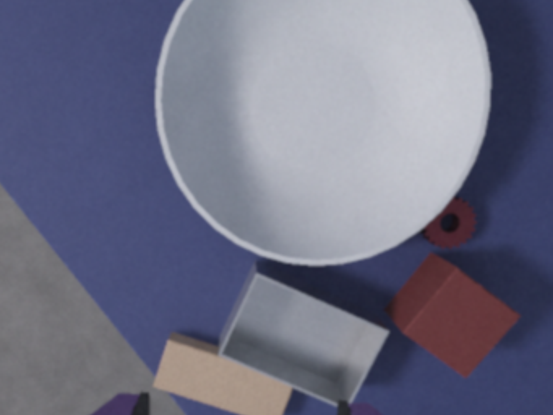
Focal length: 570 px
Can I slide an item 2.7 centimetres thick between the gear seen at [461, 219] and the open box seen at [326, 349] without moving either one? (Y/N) Y.
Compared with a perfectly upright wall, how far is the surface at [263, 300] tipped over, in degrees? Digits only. 90
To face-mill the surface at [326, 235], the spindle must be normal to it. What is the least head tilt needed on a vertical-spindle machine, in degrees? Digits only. 52
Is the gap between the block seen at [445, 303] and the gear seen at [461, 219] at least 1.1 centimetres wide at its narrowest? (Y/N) N.
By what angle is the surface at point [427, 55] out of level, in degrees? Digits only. 44
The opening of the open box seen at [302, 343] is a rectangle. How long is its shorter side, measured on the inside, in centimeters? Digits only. 5.3
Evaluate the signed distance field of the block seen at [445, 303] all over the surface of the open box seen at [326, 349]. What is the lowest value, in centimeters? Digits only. 0.6
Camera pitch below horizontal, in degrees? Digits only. 83
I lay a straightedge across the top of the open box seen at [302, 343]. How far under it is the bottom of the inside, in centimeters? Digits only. 3.6
